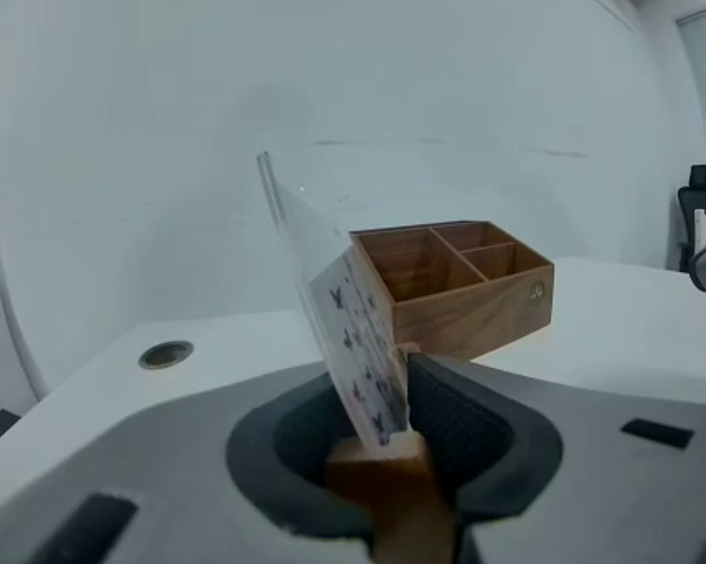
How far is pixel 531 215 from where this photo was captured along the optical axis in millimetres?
644

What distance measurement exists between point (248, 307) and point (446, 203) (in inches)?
21.73

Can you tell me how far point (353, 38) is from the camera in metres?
0.445

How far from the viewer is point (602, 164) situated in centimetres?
65.7

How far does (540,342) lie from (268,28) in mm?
813

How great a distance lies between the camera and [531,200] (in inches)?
24.89

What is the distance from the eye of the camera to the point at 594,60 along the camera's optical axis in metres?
0.531

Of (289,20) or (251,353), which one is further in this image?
(289,20)

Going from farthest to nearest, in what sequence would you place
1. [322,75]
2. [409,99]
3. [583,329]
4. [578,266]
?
1. [409,99]
2. [322,75]
3. [578,266]
4. [583,329]

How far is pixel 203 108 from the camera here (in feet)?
1.466

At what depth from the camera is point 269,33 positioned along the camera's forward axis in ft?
1.361

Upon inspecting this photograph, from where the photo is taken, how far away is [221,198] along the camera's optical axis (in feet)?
1.668

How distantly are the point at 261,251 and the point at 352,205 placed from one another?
231mm

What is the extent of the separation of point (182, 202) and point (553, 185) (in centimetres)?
108.3

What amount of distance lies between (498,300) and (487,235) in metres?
0.134

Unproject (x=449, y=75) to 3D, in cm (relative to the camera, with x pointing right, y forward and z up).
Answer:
(25.3, 50.0, 56.3)

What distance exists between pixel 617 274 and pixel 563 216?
0.483 meters

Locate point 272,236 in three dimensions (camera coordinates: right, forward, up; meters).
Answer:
(-0.181, 0.547, 0.098)

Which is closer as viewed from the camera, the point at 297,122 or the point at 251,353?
the point at 251,353

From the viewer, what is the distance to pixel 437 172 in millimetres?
566

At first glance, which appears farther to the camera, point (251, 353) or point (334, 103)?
point (334, 103)

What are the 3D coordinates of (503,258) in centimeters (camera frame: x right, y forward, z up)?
(17.6, 25.9, 2.4)

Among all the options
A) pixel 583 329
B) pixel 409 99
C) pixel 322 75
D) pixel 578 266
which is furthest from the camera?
pixel 409 99
